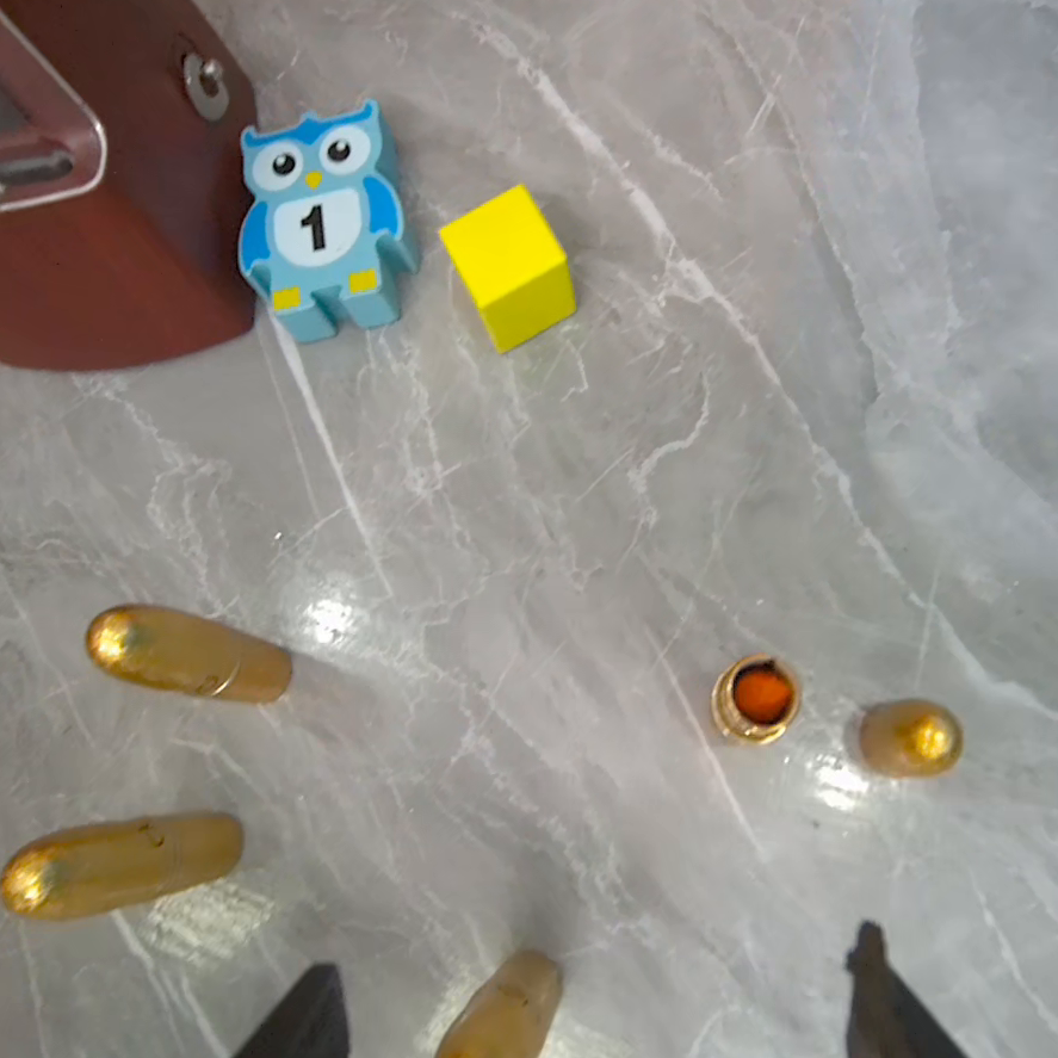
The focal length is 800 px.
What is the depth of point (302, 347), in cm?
27.3
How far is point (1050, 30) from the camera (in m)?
0.28
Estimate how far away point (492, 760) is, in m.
0.23
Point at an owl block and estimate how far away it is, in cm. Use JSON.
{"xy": [325, 230], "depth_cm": 26.1}
